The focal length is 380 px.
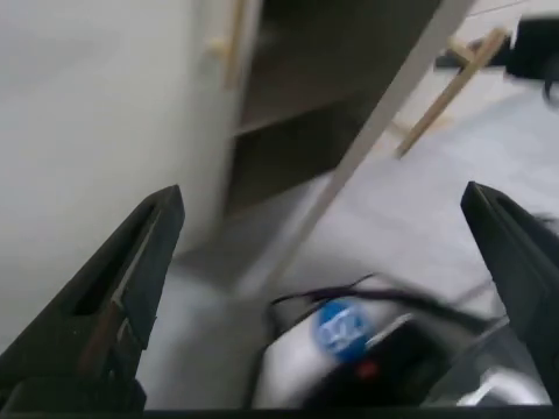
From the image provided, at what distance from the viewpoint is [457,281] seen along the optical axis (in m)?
1.023

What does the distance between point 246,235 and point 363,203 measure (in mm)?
347

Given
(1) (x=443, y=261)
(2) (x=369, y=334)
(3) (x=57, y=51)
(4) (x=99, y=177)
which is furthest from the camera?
(1) (x=443, y=261)

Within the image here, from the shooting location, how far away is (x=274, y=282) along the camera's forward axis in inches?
34.08

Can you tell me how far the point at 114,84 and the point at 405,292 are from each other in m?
0.553

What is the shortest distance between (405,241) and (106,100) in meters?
0.856

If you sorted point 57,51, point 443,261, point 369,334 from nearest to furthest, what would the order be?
point 57,51 < point 369,334 < point 443,261

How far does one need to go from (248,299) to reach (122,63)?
0.605 metres

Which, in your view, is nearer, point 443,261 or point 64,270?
point 64,270

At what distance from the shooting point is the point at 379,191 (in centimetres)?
105.8

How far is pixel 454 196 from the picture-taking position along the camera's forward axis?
113.0cm

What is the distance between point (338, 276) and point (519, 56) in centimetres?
69.1

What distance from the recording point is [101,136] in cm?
38.4

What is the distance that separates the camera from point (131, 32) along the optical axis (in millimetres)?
303

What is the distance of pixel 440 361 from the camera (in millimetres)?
616

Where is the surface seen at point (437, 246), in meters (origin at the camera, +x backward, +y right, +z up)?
(-1.043, 0.442, -0.103)

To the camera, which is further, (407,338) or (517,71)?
(407,338)

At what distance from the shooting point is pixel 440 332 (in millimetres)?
644

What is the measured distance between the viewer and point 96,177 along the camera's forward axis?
0.435 metres

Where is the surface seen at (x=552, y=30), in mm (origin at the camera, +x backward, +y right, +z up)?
(-278, 207, 136)

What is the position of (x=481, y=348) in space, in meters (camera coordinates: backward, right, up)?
(-0.441, 0.243, -0.168)

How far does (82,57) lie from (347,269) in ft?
2.505

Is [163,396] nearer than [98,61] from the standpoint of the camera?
No
